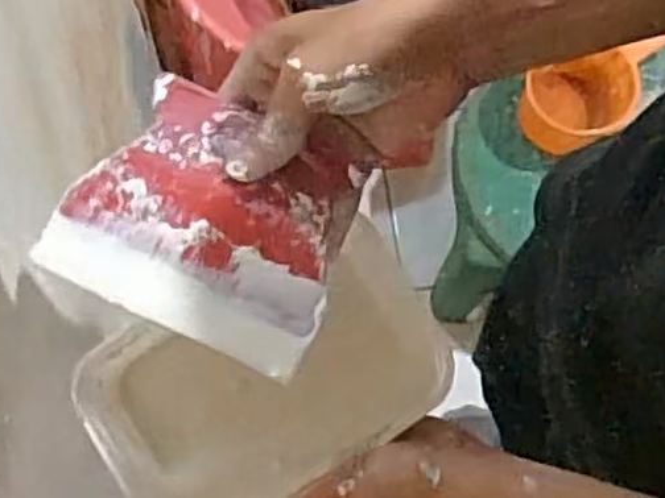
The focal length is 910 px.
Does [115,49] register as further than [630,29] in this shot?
Yes

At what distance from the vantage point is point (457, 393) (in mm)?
1330

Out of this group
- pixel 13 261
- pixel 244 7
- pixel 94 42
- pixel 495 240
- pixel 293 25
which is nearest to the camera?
pixel 293 25

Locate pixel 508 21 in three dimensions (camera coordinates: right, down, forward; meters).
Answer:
(0.076, -0.099, 0.397)

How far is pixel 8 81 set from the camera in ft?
2.090

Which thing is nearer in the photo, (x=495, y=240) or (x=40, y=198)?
(x=40, y=198)

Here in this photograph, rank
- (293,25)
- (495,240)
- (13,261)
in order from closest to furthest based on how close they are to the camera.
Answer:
1. (293,25)
2. (13,261)
3. (495,240)

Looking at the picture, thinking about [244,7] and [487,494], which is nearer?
[487,494]

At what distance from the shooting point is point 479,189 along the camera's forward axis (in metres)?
1.160

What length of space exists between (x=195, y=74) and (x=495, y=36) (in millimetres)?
853

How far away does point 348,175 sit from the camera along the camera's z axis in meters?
0.423

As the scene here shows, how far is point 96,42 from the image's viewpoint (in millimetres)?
994

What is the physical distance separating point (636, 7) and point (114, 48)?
742mm

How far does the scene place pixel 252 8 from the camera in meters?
1.319

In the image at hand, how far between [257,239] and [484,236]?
79.1 centimetres

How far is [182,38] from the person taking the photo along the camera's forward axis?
118.6 centimetres

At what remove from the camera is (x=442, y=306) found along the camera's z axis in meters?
1.340

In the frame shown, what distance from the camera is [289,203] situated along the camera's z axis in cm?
41.2

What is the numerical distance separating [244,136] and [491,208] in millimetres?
779

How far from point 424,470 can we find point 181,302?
5.61 inches

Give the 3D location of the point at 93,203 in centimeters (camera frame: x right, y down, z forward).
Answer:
(-10.5, -2.0, 40.0)

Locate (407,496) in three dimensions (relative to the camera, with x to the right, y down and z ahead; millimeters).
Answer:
(35, 118, 434)

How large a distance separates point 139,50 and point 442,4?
2.514ft
